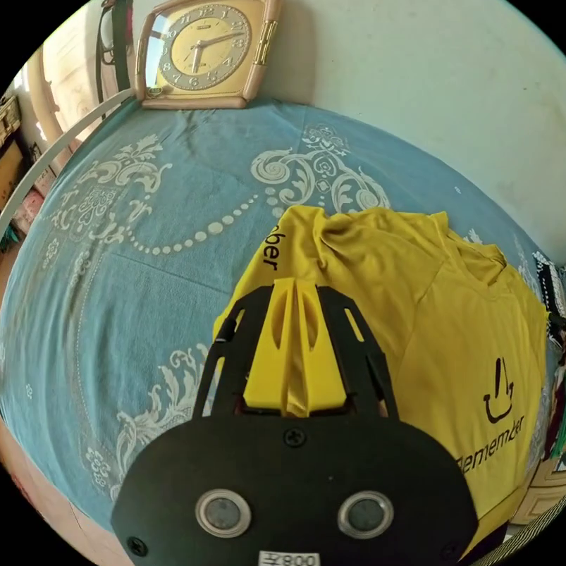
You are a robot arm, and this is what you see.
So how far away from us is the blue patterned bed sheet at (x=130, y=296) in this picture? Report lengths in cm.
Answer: 24.7 cm
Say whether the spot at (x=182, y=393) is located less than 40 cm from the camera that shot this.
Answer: yes
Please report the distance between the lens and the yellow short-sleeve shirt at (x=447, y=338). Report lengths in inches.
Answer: 10.7 in
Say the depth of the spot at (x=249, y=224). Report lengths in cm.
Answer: 31.5 cm
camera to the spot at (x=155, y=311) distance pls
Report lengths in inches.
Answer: 9.7 in
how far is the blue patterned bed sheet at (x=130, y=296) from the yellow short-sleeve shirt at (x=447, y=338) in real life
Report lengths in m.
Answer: 0.535 m
